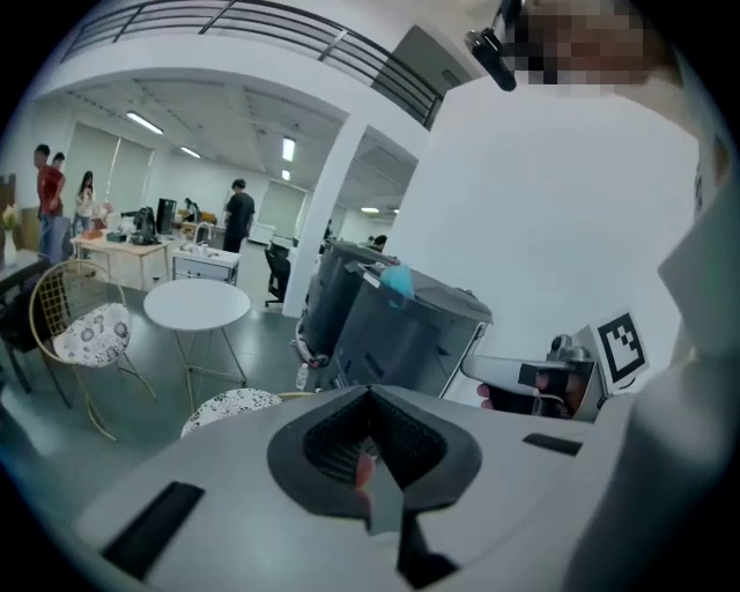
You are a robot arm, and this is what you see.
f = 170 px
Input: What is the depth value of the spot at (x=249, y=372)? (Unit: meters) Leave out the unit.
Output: 1.017
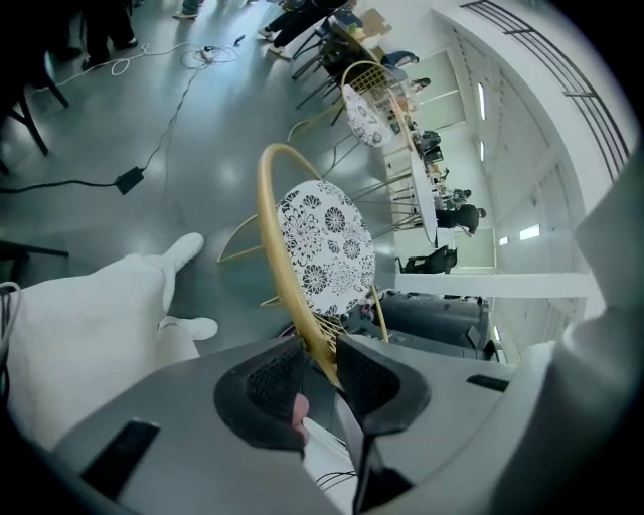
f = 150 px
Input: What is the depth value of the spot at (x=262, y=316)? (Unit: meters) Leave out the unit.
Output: 0.784
